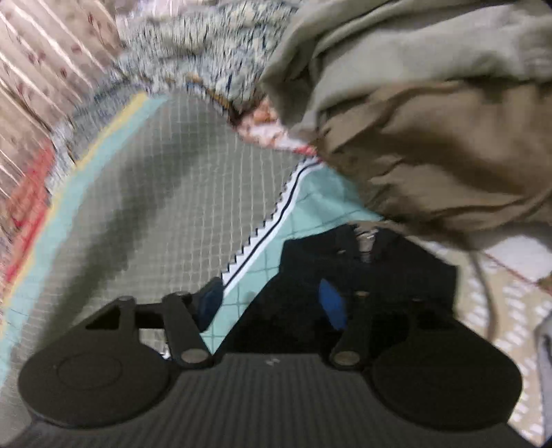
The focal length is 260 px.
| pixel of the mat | (155, 207) |
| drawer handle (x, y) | No drawer handle in this image. |
